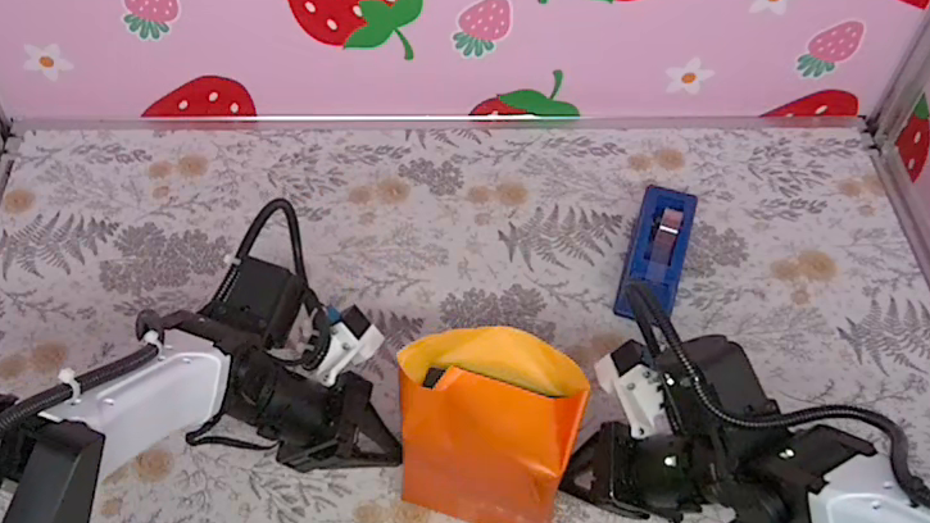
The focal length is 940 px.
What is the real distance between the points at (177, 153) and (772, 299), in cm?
74.9
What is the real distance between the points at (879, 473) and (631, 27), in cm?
70.2
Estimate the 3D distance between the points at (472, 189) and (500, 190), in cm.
3.5
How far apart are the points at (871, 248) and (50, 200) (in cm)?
99.6
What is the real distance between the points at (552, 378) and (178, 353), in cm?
34.2
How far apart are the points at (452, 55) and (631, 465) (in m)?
0.607
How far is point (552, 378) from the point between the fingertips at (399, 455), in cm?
15.9
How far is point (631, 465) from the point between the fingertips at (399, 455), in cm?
21.2
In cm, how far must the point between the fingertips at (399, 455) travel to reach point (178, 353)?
29.3
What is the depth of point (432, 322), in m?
1.050
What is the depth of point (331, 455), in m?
0.797
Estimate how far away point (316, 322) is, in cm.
85.5
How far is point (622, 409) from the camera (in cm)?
79.8
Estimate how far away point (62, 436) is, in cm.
48.8
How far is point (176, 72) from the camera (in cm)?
121.6
